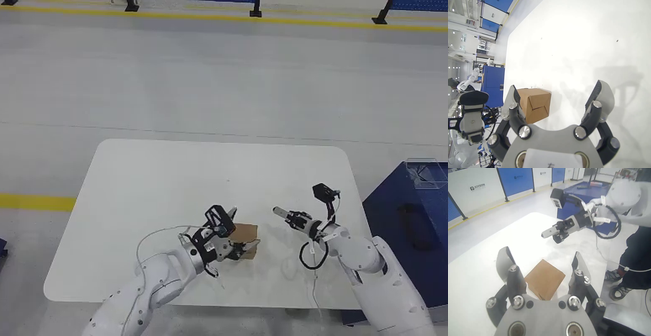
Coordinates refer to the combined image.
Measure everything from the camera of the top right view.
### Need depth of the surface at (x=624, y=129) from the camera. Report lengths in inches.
4.9

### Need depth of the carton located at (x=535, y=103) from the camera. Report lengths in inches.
7.8

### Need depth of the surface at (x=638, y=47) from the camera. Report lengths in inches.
4.7

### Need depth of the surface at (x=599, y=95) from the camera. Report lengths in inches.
3.3

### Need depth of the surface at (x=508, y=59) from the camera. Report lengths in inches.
24.7

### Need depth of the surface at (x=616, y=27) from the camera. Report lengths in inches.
5.5

